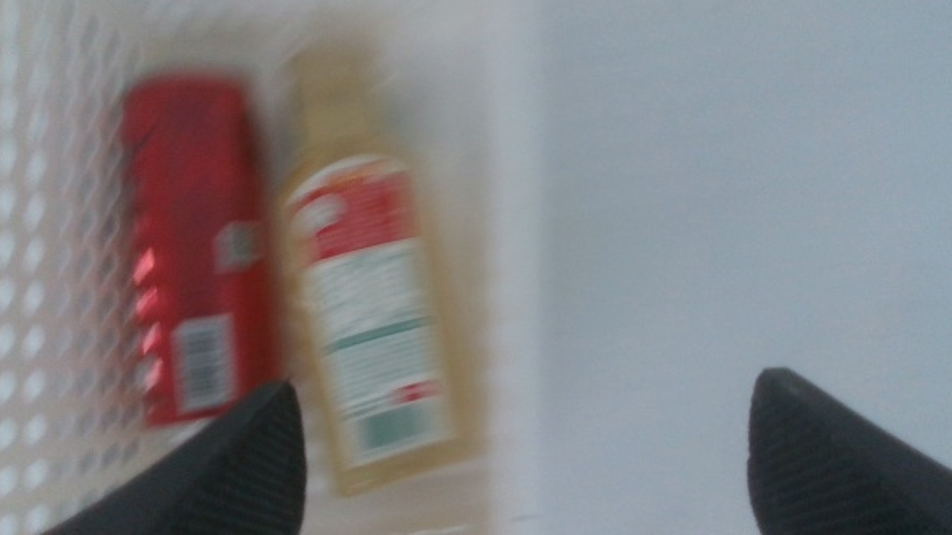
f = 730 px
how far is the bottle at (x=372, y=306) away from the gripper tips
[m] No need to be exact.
0.16
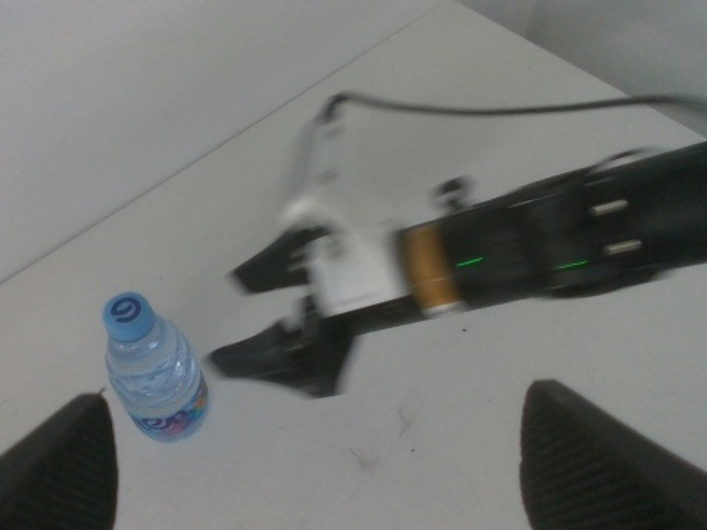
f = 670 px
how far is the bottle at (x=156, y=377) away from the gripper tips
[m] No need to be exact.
0.38
